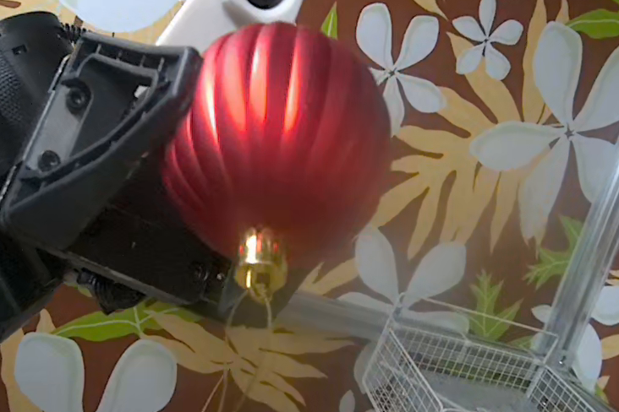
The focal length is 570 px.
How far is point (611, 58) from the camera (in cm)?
74.5
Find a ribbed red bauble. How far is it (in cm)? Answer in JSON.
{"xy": [277, 149], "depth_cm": 11.9}
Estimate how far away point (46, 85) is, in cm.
26.1
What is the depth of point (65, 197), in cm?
15.7
